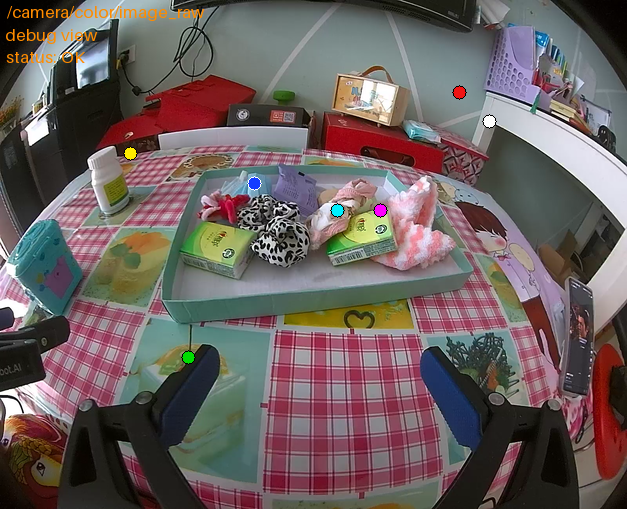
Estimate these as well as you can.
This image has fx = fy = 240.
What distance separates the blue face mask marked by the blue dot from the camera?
Approx. 28.0 cm.

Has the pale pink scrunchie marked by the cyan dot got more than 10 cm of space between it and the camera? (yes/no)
Yes.

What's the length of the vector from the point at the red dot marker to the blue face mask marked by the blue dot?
Approx. 85.8 cm.

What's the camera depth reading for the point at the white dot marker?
Approx. 54.3 cm.

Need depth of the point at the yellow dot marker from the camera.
Approx. 58.0 cm.

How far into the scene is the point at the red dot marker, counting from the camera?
Approx. 56.7 cm.

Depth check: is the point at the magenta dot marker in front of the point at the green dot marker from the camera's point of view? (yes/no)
No.

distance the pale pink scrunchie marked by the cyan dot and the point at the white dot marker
Approx. 80.9 cm.

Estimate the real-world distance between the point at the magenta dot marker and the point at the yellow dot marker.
Approx. 89.2 cm.

